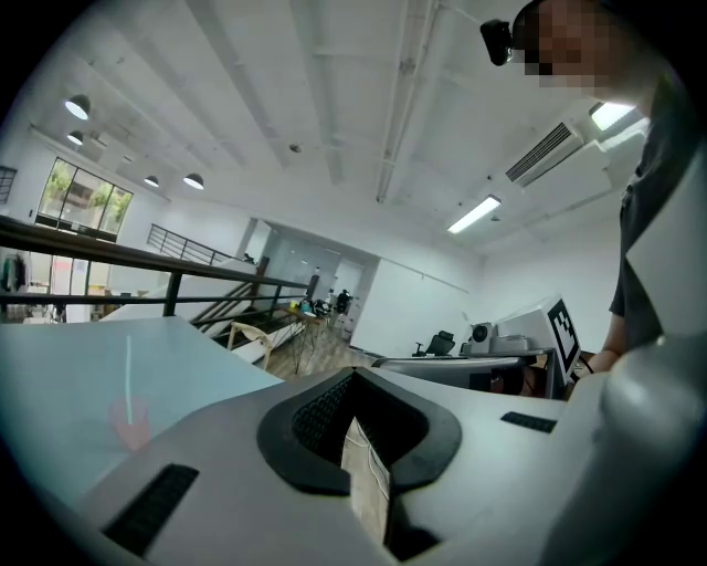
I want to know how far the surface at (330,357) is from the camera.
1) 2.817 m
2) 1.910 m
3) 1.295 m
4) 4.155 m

1

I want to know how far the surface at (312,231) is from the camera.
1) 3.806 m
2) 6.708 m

1

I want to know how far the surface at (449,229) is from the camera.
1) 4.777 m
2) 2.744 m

2

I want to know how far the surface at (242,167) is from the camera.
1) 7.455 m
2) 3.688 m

2

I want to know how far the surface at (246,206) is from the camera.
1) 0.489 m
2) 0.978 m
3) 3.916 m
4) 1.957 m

3

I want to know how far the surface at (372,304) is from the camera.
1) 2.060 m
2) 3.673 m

2

